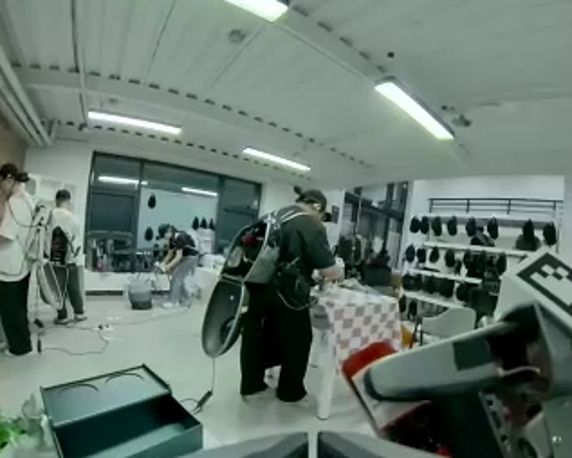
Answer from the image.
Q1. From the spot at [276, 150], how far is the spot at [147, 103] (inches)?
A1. roughly 81.8 inches

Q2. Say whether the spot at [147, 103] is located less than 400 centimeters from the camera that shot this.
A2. yes

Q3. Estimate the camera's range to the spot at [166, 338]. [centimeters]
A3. roughly 254.1 centimeters

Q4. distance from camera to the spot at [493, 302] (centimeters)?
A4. roughly 215.2 centimeters

